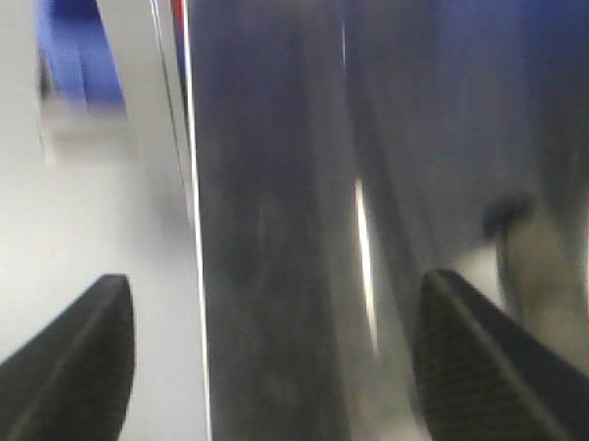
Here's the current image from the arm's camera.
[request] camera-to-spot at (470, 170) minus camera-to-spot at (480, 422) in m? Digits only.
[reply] 0.296
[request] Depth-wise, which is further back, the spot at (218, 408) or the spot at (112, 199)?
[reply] spot at (112, 199)
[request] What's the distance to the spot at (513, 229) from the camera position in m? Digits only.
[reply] 0.375
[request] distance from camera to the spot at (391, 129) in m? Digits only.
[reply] 0.399
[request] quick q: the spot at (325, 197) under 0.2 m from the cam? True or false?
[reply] false
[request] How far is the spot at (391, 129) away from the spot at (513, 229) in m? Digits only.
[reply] 0.090
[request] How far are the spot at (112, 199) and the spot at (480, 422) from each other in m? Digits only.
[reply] 1.083
